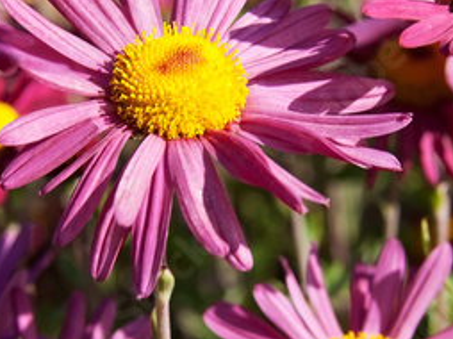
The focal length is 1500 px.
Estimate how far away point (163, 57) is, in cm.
22.3
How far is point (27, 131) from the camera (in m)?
0.212
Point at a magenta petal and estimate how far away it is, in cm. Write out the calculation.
Position in the image: (205, 202)
Opposite edges: (175, 141), (239, 268)
Size in pixels = sqrt((239 - 175)**2 + (268 - 141)**2) = 142 px
Actual size ~ 2.0 cm
Distance from the camera = focal length * actual size / size in pixels = 1500 * 2.0 / 142 = 21.1 cm
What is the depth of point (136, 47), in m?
0.225
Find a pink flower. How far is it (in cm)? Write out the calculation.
Position in the image: (184, 97)
Opposite edges: (2, 132), (387, 86)
Size in pixels = sqrt((387 - 2)**2 + (132 - 86)**2) = 388 px
Actual size ~ 5.7 cm
Distance from the camera = focal length * actual size / size in pixels = 1500 * 5.7 / 388 = 22.0 cm
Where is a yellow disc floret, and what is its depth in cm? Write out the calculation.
Position in the image: (179, 84)
Opposite edges: (109, 84), (247, 82)
Size in pixels = sqrt((247 - 109)**2 + (84 - 82)**2) = 138 px
Actual size ~ 2.0 cm
Distance from the camera = focal length * actual size / size in pixels = 1500 * 2.0 / 138 = 21.7 cm
